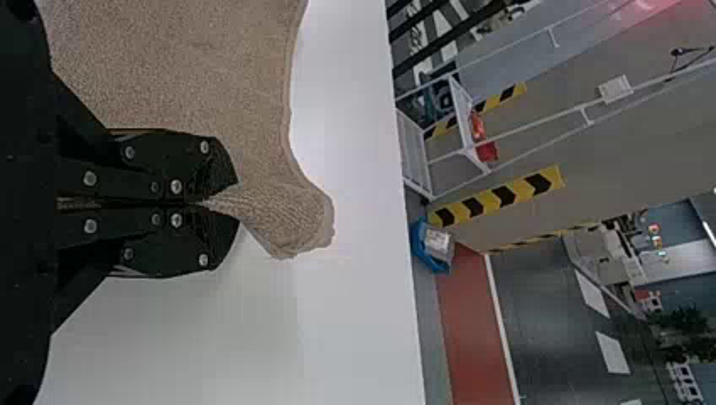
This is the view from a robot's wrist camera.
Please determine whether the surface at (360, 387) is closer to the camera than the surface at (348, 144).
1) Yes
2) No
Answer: 1
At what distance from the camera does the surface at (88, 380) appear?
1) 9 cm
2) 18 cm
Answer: 2
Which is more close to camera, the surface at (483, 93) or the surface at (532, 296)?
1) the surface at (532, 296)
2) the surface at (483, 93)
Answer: 2
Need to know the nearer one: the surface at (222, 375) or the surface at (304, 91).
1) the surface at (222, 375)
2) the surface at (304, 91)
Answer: 1
